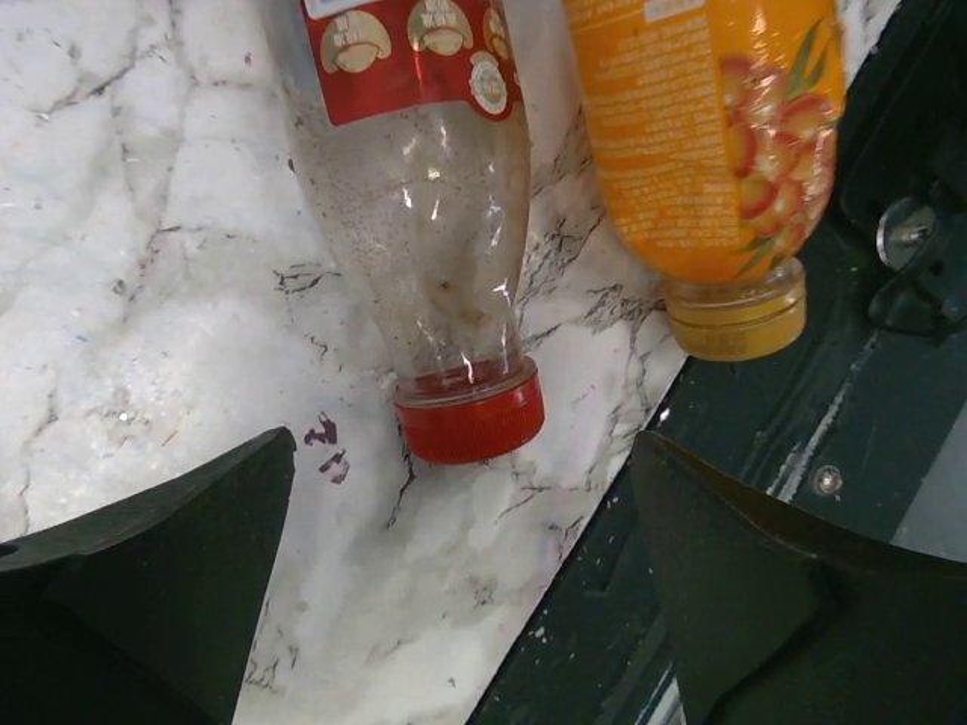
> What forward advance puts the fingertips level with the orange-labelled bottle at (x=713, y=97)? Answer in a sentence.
The remaining forward travel before the fingers are even with the orange-labelled bottle is 2.0 inches.
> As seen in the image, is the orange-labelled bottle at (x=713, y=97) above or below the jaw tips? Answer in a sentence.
In the image, the orange-labelled bottle at (x=713, y=97) is above the jaw tips.
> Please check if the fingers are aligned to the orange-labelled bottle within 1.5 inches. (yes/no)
No.
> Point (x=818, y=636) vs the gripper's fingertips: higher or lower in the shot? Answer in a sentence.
In the shot, point (x=818, y=636) appears lower than the gripper's fingertips.
